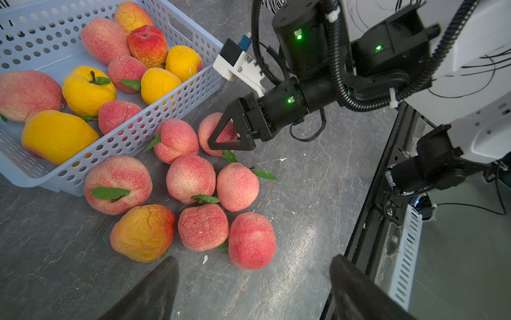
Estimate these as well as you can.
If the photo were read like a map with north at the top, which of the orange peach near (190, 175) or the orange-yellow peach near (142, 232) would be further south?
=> the orange-yellow peach
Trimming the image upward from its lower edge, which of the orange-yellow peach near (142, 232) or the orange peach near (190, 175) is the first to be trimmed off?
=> the orange-yellow peach
